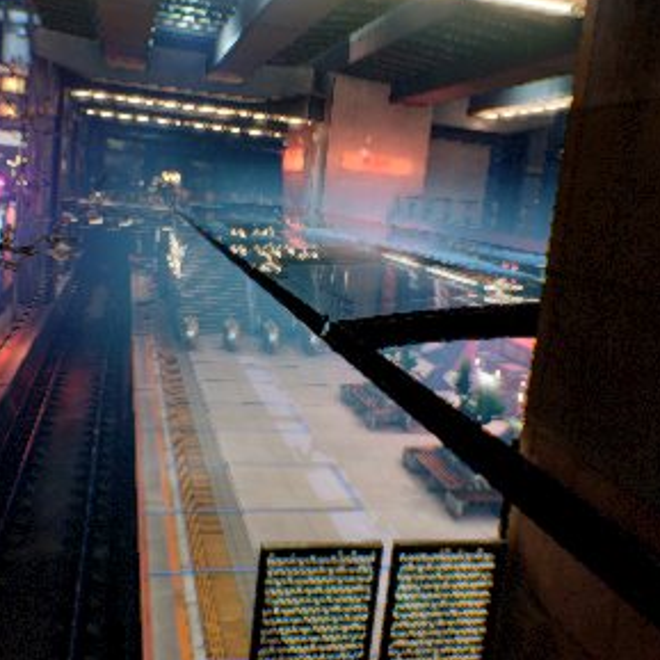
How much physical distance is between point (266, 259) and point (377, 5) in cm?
1819

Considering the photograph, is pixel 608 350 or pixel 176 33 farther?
pixel 176 33

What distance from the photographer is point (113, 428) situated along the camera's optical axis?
26881 mm

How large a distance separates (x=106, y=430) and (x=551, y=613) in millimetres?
21889

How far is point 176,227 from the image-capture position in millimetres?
45926

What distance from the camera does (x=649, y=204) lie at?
5684 mm

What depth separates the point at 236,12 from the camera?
30015mm

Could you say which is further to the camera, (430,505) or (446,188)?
(446,188)

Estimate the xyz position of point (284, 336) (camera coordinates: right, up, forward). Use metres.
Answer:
(-2.59, -0.31, 40.37)

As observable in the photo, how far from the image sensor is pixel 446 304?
120ft

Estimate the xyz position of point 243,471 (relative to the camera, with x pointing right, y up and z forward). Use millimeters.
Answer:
(-2509, -3998, 20971)

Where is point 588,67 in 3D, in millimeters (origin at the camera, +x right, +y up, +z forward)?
(2296, 2357, 6503)

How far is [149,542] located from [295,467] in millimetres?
6153

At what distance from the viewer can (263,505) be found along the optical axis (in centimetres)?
1890

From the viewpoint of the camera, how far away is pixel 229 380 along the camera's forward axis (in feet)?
99.7

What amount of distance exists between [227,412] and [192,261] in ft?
62.9

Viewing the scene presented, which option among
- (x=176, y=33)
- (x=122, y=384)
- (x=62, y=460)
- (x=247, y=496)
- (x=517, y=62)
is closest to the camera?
(x=247, y=496)

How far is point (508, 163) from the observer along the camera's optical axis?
4970 cm

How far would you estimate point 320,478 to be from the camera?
21.1m

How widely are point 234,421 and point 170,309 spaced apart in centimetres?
1986

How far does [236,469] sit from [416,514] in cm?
528

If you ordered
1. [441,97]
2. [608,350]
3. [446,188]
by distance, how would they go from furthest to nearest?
[446,188] → [441,97] → [608,350]
